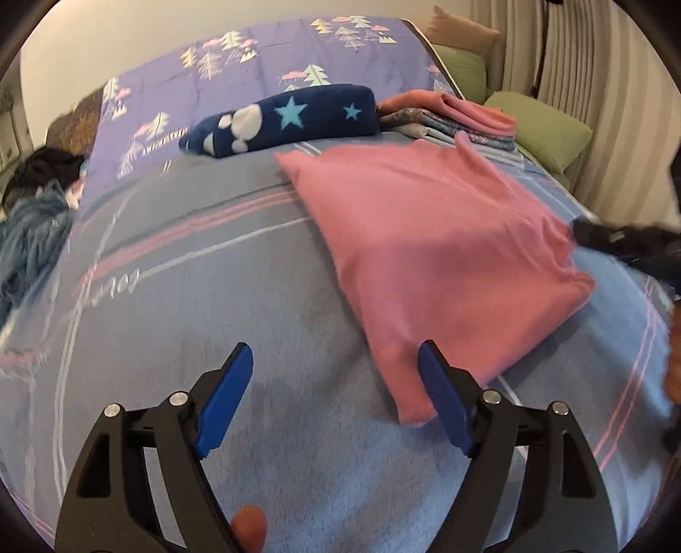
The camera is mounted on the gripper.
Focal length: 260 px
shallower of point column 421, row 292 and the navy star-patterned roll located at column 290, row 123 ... point column 421, row 292
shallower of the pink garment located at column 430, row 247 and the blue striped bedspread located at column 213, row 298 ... pink garment
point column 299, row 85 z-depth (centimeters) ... 69.6
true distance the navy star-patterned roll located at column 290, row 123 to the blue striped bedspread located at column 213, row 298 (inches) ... 12.6
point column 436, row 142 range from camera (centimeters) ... 33.0
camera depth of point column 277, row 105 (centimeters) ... 34.6
